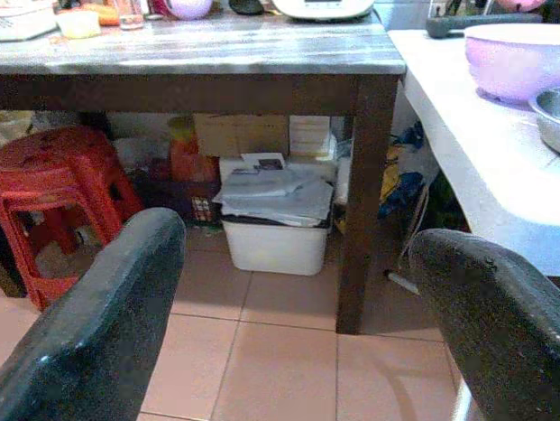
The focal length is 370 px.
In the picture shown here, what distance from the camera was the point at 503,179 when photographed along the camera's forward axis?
260mm

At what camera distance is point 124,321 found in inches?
2.57

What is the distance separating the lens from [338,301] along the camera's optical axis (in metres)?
0.917

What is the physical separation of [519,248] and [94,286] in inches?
9.74

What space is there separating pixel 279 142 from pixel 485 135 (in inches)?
35.07

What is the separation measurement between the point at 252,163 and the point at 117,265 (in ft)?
3.654

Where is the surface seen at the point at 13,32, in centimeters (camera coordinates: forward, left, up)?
(80.5, 58.4, 38.9)

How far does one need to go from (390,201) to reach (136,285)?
1.004 m

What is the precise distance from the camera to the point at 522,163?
27.8 cm

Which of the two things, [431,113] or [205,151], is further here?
[205,151]

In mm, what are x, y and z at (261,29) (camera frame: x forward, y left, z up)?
(832, 43, 412)

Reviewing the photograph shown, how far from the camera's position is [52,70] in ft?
2.061

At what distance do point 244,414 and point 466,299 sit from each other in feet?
2.875

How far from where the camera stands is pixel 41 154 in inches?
36.58

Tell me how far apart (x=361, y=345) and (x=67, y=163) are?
33.98 inches

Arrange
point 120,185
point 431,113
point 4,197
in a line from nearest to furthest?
point 431,113
point 4,197
point 120,185

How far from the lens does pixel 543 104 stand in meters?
0.320

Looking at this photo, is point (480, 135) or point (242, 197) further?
point (242, 197)

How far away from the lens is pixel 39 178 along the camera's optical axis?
2.850 feet

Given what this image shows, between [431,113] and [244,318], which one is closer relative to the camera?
[431,113]

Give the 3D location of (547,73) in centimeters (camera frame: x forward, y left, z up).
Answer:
(33.3, -24.5, 12.5)

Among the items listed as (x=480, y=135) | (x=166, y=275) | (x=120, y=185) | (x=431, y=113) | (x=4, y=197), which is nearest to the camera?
(x=166, y=275)

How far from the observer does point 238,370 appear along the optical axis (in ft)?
2.983
